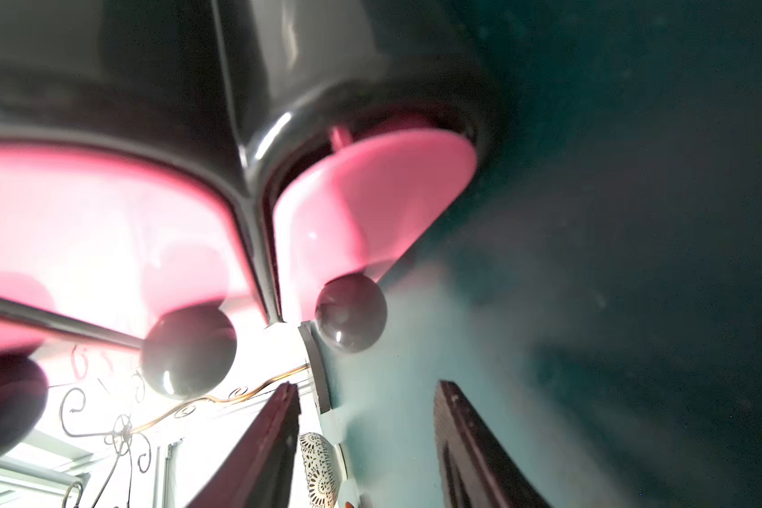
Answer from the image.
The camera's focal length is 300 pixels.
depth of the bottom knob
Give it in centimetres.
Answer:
Its depth is about 11.5 centimeters.
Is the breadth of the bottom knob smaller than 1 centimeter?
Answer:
no
